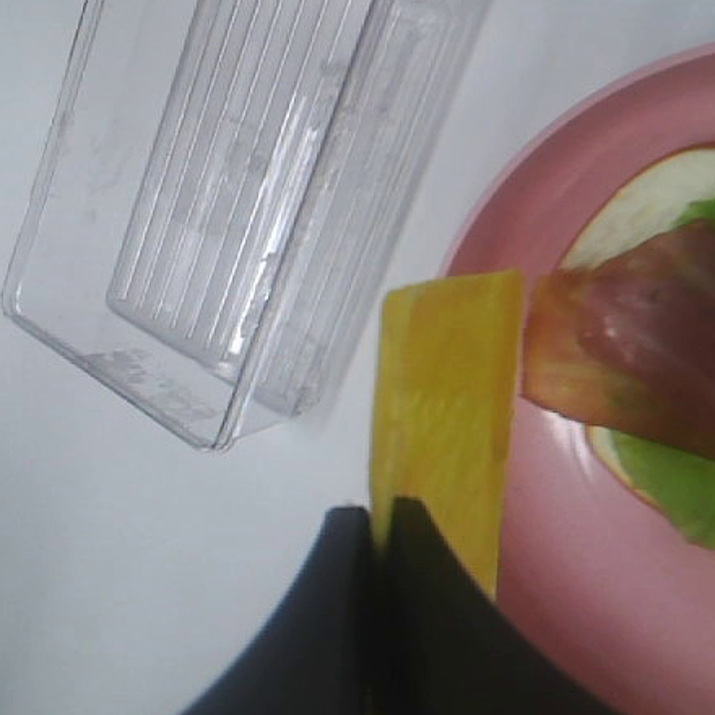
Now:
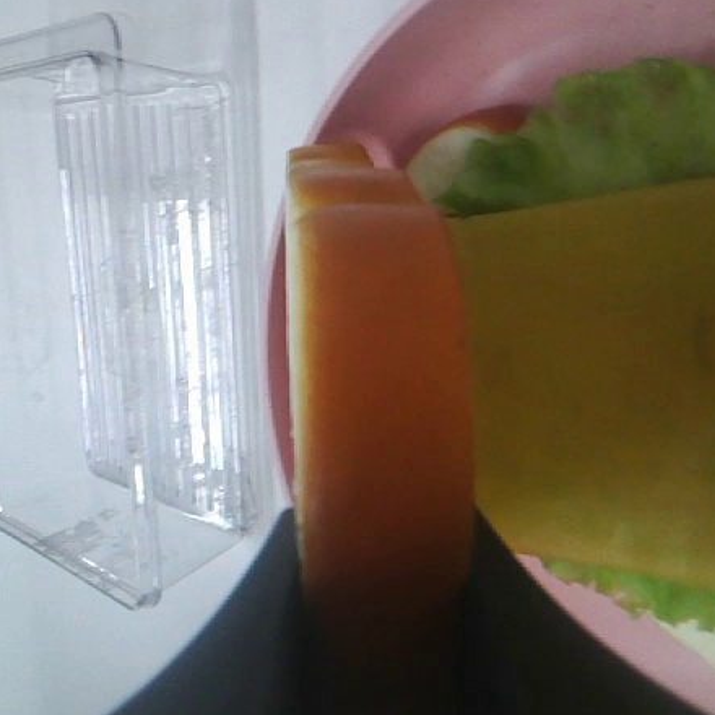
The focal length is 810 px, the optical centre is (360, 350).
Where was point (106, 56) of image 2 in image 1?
out of view
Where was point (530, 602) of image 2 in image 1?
on the gripper
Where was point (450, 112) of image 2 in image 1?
[709, 134]
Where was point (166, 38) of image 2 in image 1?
out of view
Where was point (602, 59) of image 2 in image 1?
out of view
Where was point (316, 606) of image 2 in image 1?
on the gripper
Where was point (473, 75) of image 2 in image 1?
out of view
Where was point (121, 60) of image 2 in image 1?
out of view
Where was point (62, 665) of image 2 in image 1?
out of view
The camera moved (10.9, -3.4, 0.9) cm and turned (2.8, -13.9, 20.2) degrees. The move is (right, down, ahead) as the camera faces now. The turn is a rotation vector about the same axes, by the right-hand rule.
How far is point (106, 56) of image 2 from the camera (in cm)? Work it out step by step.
In image 1: out of view, so can't triangulate
Depth by eye ≈ 24.4 cm
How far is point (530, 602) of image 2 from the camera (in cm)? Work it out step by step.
In image 1: it moves with the camera, so can't triangulate
Depth by eye ≈ 8.8 cm
